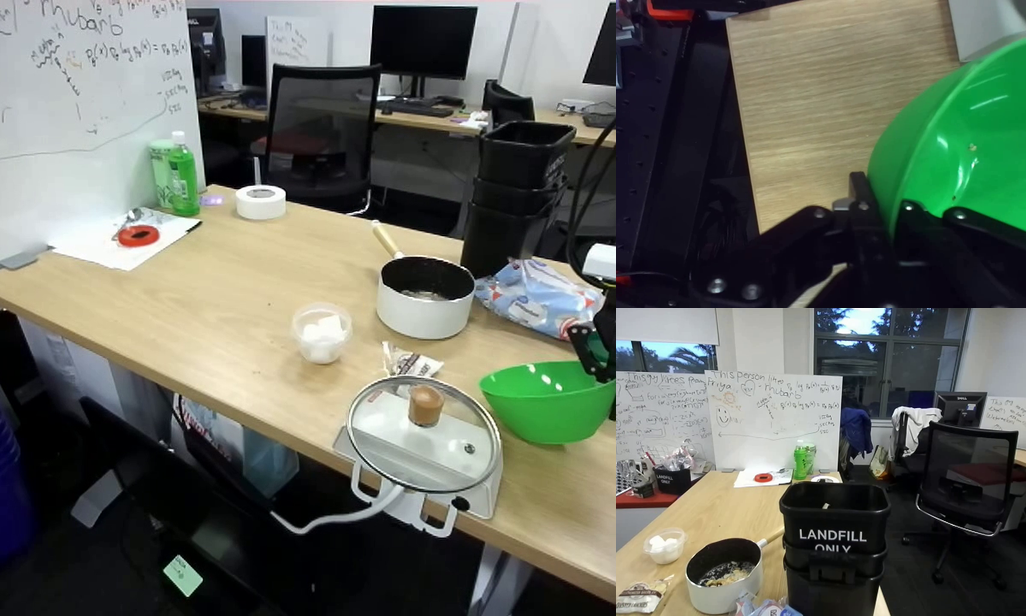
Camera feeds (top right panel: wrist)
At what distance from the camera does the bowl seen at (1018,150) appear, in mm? 202 mm
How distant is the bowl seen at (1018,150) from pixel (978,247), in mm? 117 mm
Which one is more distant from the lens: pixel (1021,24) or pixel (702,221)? pixel (702,221)
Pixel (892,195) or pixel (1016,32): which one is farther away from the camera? pixel (1016,32)
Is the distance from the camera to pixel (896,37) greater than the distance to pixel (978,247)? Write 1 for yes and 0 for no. 1
